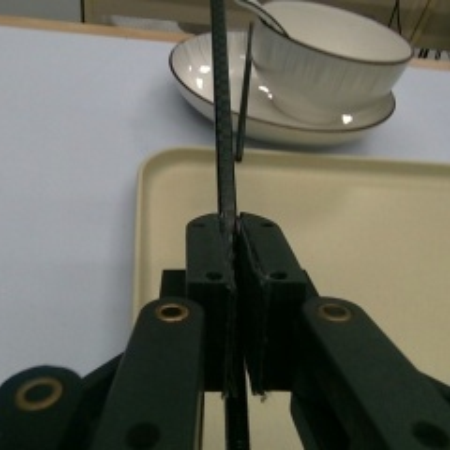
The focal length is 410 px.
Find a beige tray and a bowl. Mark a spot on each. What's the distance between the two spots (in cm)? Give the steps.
Beige tray: pixel (445, 244), depth ≈ 24.1 cm
Bowl: pixel (329, 68), depth ≈ 26.0 cm
Gap in the image plane ≈ 12.9 cm
Depth gap = 26.0 - 24.1 = 1.9 cm
Straight-line distance = √(gap in the image plane² + depth gap²) = √(12.9² + 1.9²) = 13.0 cm
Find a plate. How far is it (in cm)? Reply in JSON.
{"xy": [270, 126], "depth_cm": 26.1}
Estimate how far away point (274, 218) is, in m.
0.239
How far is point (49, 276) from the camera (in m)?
0.191
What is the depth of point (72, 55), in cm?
37.7
